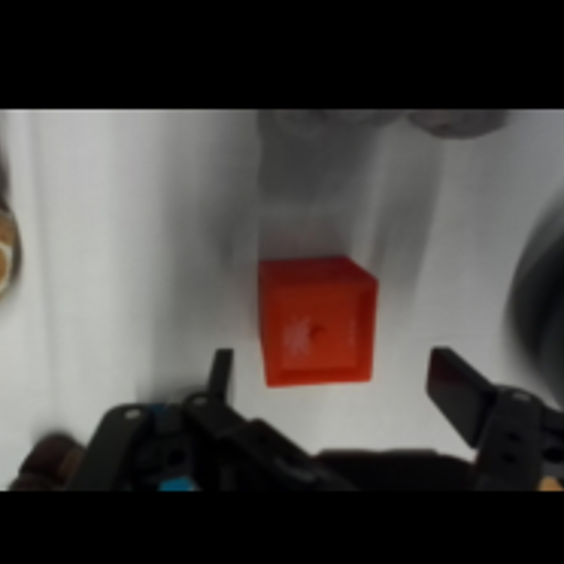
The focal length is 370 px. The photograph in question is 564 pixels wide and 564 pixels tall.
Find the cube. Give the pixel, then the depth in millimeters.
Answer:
(316, 319), 179 millimeters

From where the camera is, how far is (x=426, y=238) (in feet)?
0.737

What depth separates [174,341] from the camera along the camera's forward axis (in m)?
0.228

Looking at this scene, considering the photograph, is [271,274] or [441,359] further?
[271,274]

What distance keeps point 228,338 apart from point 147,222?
0.277ft

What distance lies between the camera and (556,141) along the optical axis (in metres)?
0.217

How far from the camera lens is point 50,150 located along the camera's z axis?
19.3cm

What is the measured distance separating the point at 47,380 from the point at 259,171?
0.188 metres

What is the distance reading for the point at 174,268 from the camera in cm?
21.6

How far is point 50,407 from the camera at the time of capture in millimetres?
232

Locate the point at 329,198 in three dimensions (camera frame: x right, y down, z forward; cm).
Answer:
(2.6, -4.7, 21.3)

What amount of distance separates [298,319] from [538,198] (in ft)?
0.537

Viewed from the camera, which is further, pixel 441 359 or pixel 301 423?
pixel 301 423

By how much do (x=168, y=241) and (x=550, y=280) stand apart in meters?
0.238

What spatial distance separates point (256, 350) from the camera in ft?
0.768

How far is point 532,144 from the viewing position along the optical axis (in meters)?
0.216

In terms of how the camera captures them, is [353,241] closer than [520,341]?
Yes

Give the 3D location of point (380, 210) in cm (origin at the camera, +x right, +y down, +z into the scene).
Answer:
(5.7, -4.1, 21.8)
